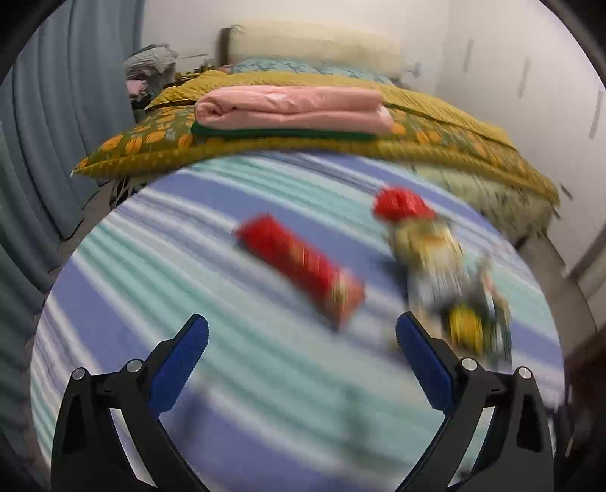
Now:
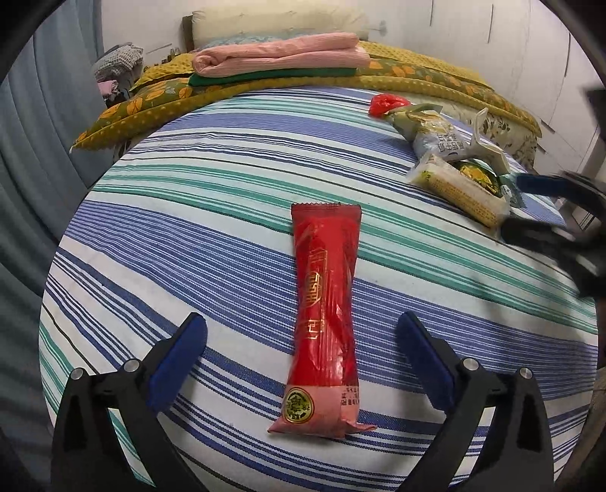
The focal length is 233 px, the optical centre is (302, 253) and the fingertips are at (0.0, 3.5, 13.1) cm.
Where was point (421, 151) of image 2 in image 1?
[413, 289]
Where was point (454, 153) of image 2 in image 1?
[447, 297]
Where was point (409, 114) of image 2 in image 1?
[412, 235]
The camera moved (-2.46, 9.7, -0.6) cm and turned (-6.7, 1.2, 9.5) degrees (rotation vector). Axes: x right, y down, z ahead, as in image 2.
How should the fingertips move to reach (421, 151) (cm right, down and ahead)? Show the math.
Same point in image 1: (413, 289)
Lens distortion: too large to triangulate
Depth ~ 19.4 cm
Right of the camera ~ 11.8 cm
Down from the camera ~ -10.1 cm
Offset = (right, down, depth) - fingertips = (11.8, -10.1, 19.4) - (0.0, 3.5, 13.1) = (11.8, -13.6, 6.3) cm
Would closing now pinch that exact spot? no
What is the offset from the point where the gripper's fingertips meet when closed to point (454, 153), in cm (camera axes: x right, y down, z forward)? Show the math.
Same point in image 1: (447, 297)
Lens distortion: too large to triangulate
Depth ~ 18.5 cm
Right of the camera ~ 15.6 cm
Down from the camera ~ -10.3 cm
Offset = (right, down, depth) - fingertips = (15.6, -10.3, 18.5) - (0.0, 3.5, 13.1) = (15.6, -13.8, 5.4) cm
Would closing now pinch that exact spot? no
